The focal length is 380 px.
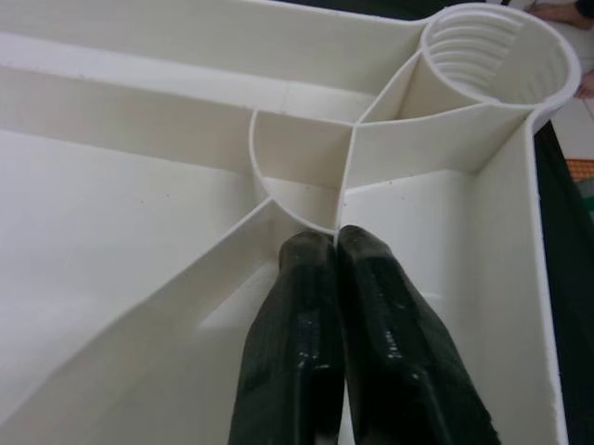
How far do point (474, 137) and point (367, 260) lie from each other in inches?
2.55

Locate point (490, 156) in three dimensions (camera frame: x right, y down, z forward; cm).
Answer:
(5.7, -2.0, 11.3)

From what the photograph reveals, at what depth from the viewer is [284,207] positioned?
0.331 ft

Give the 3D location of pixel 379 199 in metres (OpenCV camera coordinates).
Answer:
(0.027, -0.008, 0.128)

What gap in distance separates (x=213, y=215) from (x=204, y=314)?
0.031 metres

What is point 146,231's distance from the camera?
12.0 cm

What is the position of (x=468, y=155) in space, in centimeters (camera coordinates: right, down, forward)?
(5.3, -2.1, 11.8)

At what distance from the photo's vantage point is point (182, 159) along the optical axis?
135 millimetres

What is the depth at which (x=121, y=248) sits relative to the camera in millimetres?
117

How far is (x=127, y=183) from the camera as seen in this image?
0.428 feet

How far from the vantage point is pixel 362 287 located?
0.211 ft

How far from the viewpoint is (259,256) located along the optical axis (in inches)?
4.32

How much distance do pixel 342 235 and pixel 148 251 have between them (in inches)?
2.48

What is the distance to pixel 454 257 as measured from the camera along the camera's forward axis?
0.118m

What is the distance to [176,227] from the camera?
0.393ft
